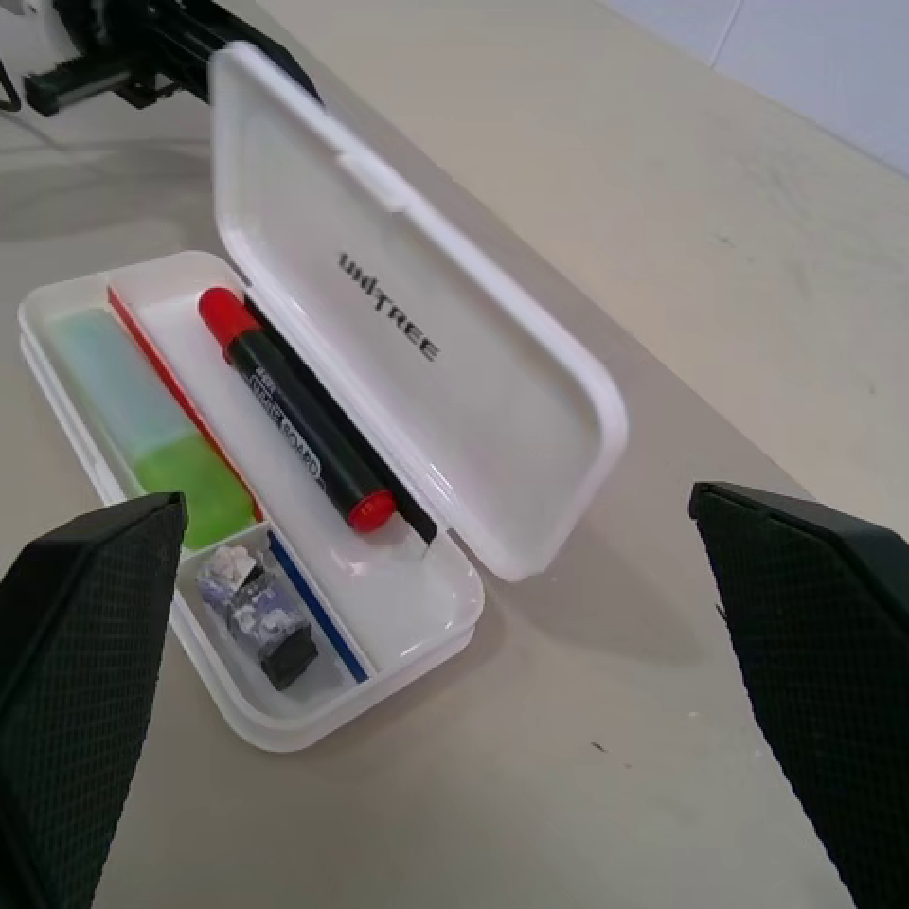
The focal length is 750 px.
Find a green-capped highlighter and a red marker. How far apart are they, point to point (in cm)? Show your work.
Green-capped highlighter: at (161, 445), depth ~ 26.2 cm
Red marker: at (322, 445), depth ~ 26.3 cm
Offset in the image plane ~ 5.6 cm
Depth offset = 26.3 - 26.2 = 0.1 cm
Total distance = sqrt(offset in the image plane**2 + depth offset**2) = sqrt(5.6**2 + 0.1**2) = 5.6 cm
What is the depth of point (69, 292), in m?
0.302
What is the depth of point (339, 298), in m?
0.277
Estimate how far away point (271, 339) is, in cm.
29.9
